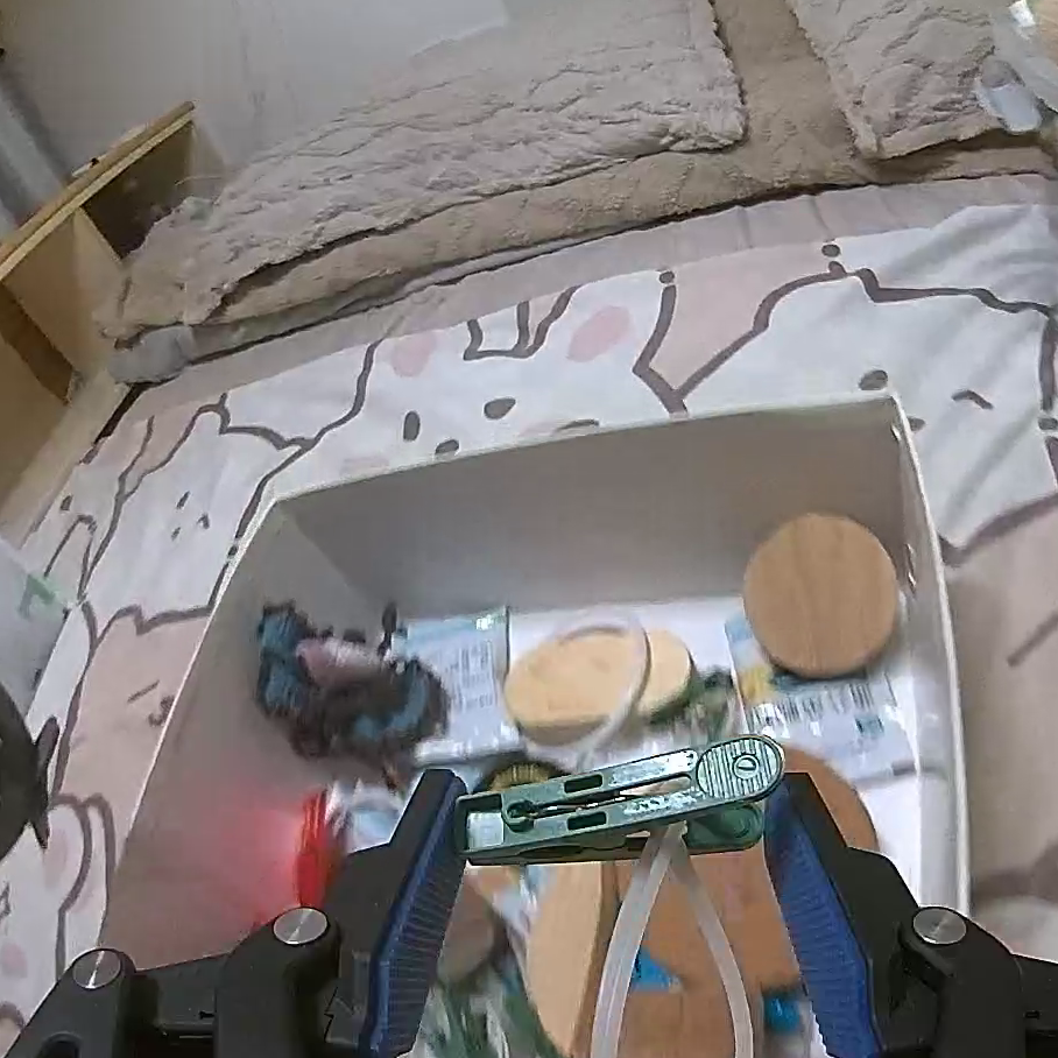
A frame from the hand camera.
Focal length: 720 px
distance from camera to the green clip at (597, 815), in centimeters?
I'd estimate 11.3cm.
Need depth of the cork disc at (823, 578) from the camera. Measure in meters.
0.289m from the camera.
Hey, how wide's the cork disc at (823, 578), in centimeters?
Looks like 6.5cm.
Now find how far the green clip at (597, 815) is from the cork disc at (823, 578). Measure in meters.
approx 0.202m
